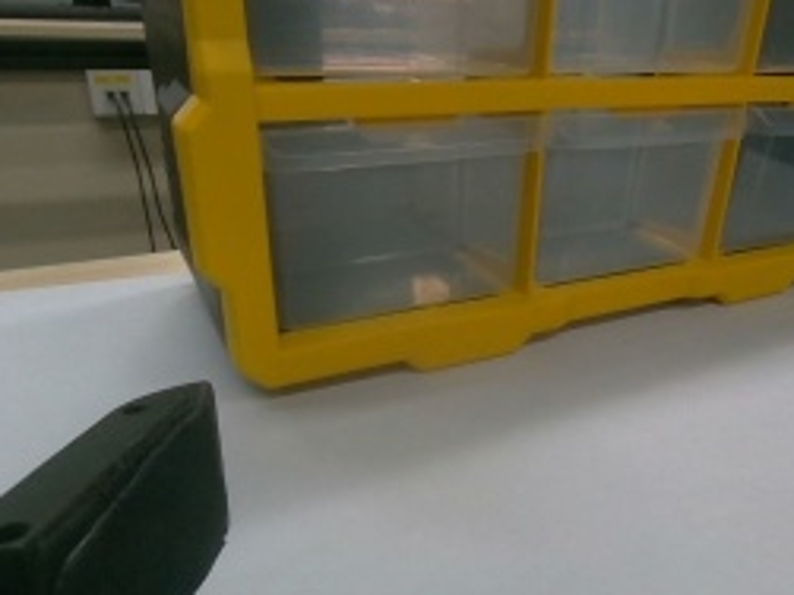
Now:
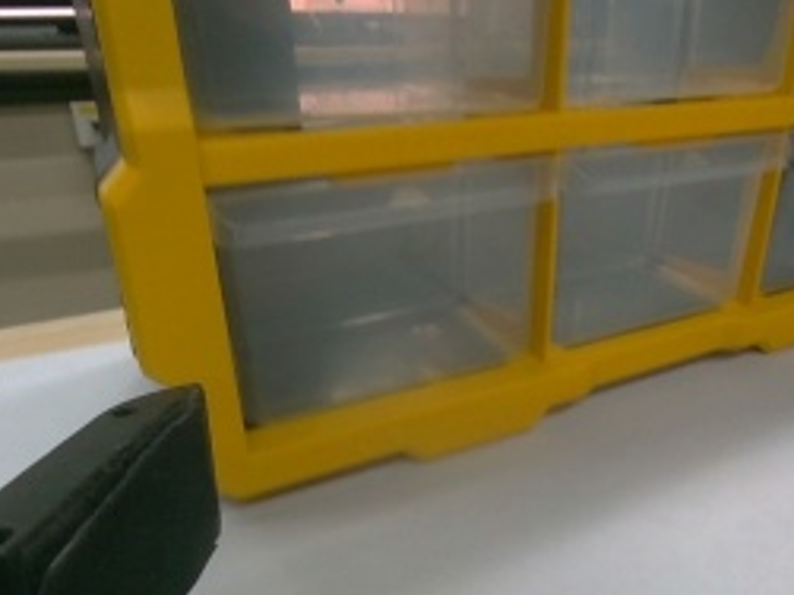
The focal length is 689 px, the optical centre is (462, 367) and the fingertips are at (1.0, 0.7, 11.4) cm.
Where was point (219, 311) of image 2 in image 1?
[264, 226]
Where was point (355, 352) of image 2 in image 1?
[369, 279]
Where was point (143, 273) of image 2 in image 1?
[207, 188]
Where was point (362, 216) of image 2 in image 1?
[381, 155]
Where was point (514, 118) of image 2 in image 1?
[507, 81]
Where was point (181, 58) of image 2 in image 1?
[244, 16]
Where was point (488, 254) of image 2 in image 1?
[484, 205]
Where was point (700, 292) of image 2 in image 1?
[668, 248]
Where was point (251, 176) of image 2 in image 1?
[294, 116]
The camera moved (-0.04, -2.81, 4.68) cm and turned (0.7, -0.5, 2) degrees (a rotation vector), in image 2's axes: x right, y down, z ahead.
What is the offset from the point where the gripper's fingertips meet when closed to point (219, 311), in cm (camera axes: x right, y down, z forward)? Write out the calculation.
Same point in image 1: (264, 226)
Lens distortion: small
With the camera's turn undone = (264, 226) rotated by (-0.7, 0.5, -2) degrees = (266, 242)
Shift in y = 242 − 311 = -69 px
Pixels from centre = 242 − 367 = -125 px
Depth = (focal length × move down − pixels from centre × move ahead) ÷ shift = (689 × (-2.81) − (-125) × 4.68) ÷ (-69) = (-1936.09 − (-585)) ÷ (-69) = -1351.09 ÷ (-69) = 19.6 cm
Right of the camera = (x − centre x) × depth ÷ focal length = (219 − 462) × 19.6 ÷ 689 = -6.9 cm
Down from the camera = (y − centre y) × depth ÷ focal length = (311 − 367) × 19.6 ÷ 689 = -1.6 cm
From the fingertips = (right, down, depth) − fingertips = (-6.9, -1.6, 19.6) − (1.0, 0.7, 11.4) = (-7.9, -2.3, 8.2) cm
Between the fingers? no
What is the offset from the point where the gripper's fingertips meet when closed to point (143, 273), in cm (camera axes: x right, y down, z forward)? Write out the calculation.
Same point in image 1: (207, 188)
Lens distortion: small
With the camera's turn undone = (207, 188) rotated by (-0.7, 0.5, -2) degrees = (209, 206)
Shift in y = 206 − 273 = -67 px
Pixels from centre = 206 − 367 = -161 px
Depth = (focal length × move down − pixels from centre × move ahead) ÷ shift = (689 × (-2.81) − (-161) × 4.68) ÷ (-67) = (-1936.09 − (-753.48)) ÷ (-67) = -1182.61 ÷ (-67) = 17.7 cm
Right of the camera = (x − centre x) × depth ÷ focal length = (143 − 462) × 17.7 ÷ 689 = -8.2 cm
Down from the camera = (y − centre y) × depth ÷ focal length = (273 − 367) × 17.7 ÷ 689 = -2.4 cm
From the fingertips = (right, down, depth) − fingertips = (-8.2, -2.4, 17.7) − (1.0, 0.7, 11.4) = (-9.2, -3.1, 6.3) cm
Between the fingers? no
